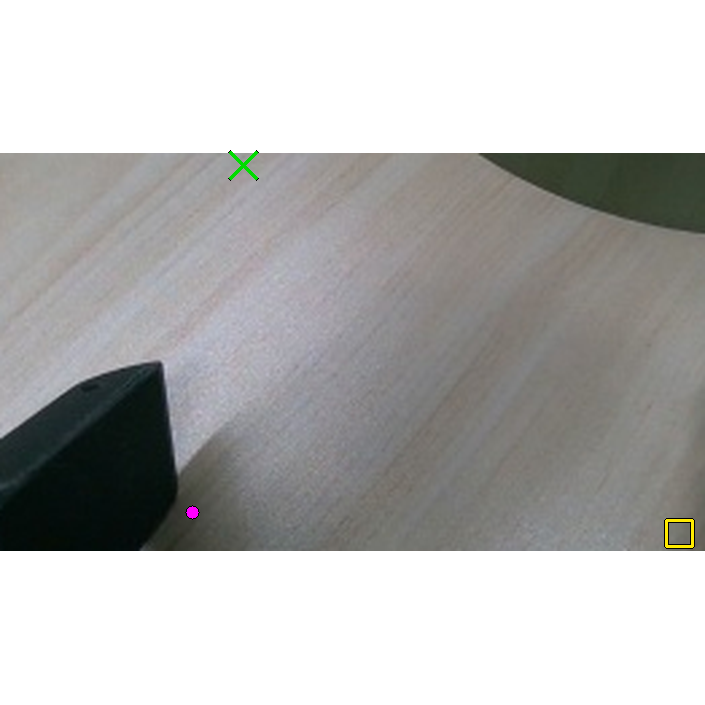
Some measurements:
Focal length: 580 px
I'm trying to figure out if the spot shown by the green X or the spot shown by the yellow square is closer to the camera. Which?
The spot shown by the yellow square is in front.
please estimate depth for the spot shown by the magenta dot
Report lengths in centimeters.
9.9 cm.
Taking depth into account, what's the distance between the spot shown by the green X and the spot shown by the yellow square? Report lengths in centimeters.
Estimated: 11.3 cm.
